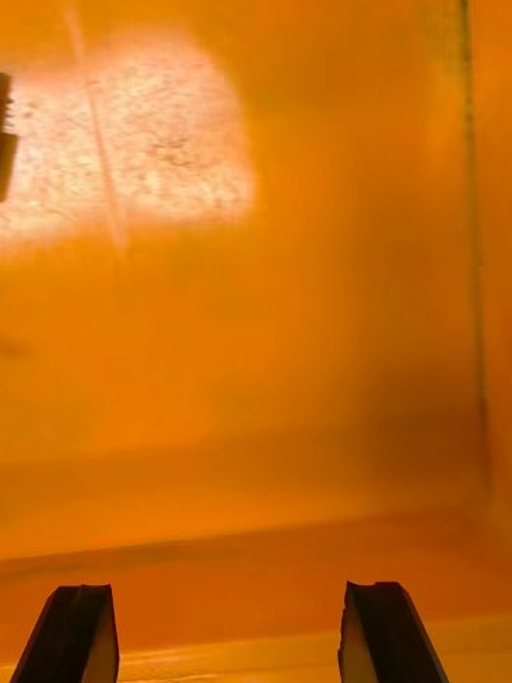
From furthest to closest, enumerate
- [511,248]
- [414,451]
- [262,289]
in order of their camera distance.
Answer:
[414,451] → [262,289] → [511,248]

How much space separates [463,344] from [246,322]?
97 millimetres

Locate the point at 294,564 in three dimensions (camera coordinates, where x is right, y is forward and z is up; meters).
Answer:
(0.018, 0.254, -0.103)

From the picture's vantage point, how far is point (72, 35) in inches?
8.51

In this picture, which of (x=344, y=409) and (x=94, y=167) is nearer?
(x=94, y=167)

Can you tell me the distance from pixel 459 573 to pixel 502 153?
171 millimetres

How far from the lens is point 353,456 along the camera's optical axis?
26.5cm

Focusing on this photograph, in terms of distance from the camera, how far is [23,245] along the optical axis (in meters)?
0.239

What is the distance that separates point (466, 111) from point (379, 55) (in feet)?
0.136

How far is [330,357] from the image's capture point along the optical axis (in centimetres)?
25.2

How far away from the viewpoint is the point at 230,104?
0.732 feet

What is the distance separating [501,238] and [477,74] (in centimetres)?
6.5

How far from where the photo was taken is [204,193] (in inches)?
9.16

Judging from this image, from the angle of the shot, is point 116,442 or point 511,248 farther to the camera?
point 116,442

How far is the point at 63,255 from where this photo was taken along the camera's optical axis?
0.240 metres

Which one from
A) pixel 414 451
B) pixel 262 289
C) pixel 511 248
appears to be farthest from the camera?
pixel 414 451

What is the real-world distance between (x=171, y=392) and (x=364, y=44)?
168mm

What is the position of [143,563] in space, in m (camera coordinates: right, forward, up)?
(-0.056, 0.269, -0.110)

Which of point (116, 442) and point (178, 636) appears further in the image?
point (116, 442)

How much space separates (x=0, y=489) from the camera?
0.272 meters

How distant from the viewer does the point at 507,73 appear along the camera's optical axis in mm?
196

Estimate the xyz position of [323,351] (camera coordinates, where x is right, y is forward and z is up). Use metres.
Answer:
(0.031, 0.251, -0.005)

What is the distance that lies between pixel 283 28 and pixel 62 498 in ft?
0.777
